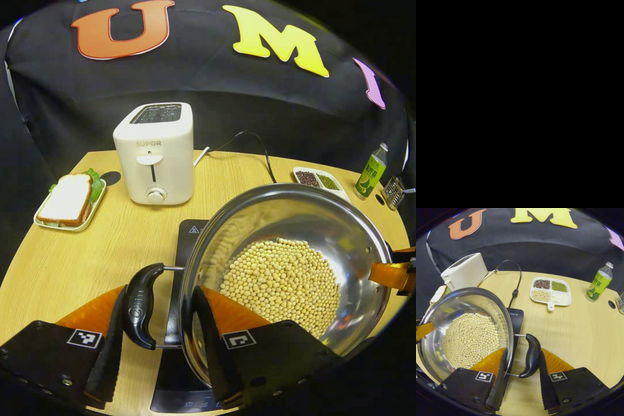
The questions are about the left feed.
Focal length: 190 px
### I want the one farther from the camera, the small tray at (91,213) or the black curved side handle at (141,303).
The small tray.

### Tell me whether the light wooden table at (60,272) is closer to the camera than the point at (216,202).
Yes.

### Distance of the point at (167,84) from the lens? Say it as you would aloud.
Fifteen inches.

